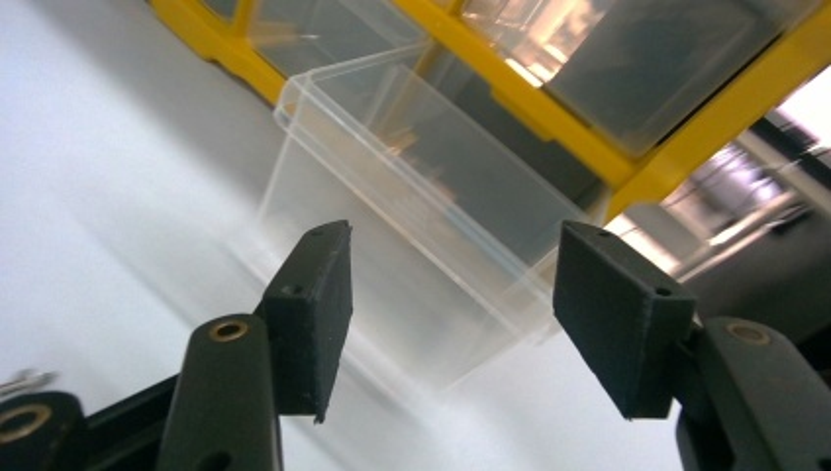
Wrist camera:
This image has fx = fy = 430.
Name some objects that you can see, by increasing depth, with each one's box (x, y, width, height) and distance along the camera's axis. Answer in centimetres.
- small metal object: [0, 369, 57, 27], 13.3 cm
- clear plastic bin: [251, 47, 333, 338], 13.5 cm
- yellow storage rack: [151, 0, 680, 218], 15.5 cm
- clear plastic bin: [464, 0, 353, 157], 19.0 cm
- clear plastic bin: [249, 0, 174, 77], 26.6 cm

